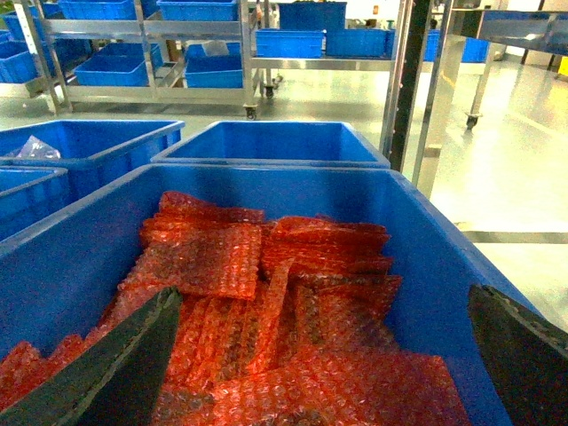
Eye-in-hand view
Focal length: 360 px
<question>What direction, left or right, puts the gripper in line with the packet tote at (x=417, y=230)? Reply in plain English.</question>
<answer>Relative to the gripper, the packet tote at (x=417, y=230) is on the right.</answer>
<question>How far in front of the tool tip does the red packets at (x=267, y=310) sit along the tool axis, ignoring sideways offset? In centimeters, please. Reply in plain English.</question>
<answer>The fingertips would draw level with the red packets at (x=267, y=310) after a forward move of 15.8 centimeters.</answer>
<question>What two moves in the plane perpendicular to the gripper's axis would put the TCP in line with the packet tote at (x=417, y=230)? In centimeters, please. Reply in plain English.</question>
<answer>The alignment correction needed for the packet tote at (x=417, y=230) in the gripper's own frame is 11.0 centimeters to the right and 10.9 centimeters down.</answer>
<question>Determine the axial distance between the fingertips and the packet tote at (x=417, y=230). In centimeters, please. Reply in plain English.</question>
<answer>Along the gripper's pointing direction, the packet tote at (x=417, y=230) lies ahead of the fingertips by 21.6 centimeters.</answer>
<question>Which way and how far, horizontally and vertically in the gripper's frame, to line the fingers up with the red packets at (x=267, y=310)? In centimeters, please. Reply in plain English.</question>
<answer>The alignment correction needed for the red packets at (x=267, y=310) in gripper coordinates is 3.1 centimeters to the left and 15.8 centimeters down.</answer>
